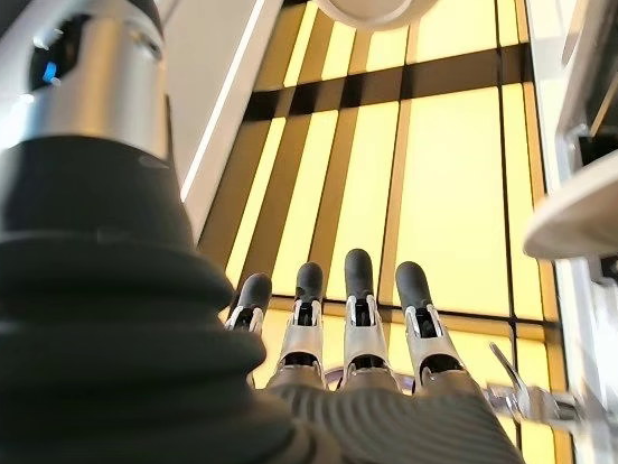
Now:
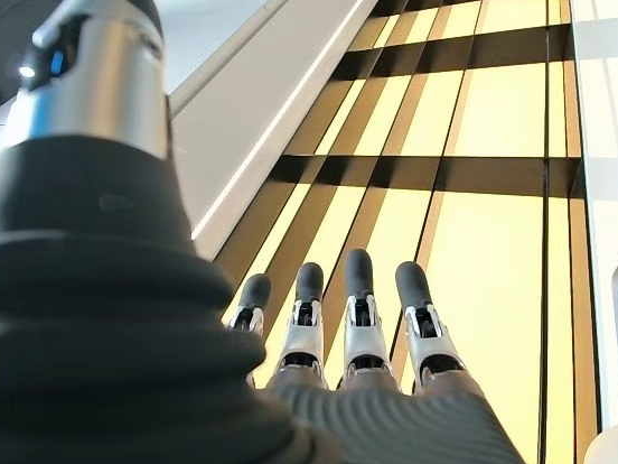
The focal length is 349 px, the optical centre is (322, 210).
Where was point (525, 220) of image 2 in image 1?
[485, 114]
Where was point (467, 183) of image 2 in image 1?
[431, 87]
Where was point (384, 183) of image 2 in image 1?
[355, 103]
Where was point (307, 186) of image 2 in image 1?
[282, 121]
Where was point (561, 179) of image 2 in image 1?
[514, 66]
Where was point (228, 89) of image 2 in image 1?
[185, 30]
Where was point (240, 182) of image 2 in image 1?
[217, 125]
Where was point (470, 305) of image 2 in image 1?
[444, 193]
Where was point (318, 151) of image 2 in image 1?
[286, 82]
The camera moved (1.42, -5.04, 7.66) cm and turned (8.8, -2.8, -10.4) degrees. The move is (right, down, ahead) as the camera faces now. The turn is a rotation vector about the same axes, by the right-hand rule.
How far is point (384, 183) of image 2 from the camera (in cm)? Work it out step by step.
In image 1: (355, 103)
Lens distortion: small
With the camera's turn undone = (355, 103) rotated by (-8.8, 2.8, 10.4) degrees = (384, 168)
Shift in y = 168 - 183 = -15 px
Pixels from centre = 168 - 210 = -42 px
Depth = (focal length * move down - pixels from centre * move ahead) / shift = (349 * (-5.04) - (-42) * 7.66) / (-15) = (-1758.96 - (-321.72)) / (-15) = -1437.24 / (-15) = 95.8 cm
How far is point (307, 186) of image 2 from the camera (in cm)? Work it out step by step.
In image 1: (282, 121)
Lens distortion: small
With the camera's turn undone = (282, 121) rotated by (-8.8, 2.8, 10.4) degrees = (311, 172)
Shift in y = 172 - 186 = -14 px
Pixels from centre = 172 - 210 = -38 px
Depth = (focal length * move down - pixels from centre * move ahead) / shift = (349 * (-5.04) - (-38) * 7.66) / (-14) = (-1758.96 - (-291.08)) / (-14) = -1467.88 / (-14) = 104.8 cm
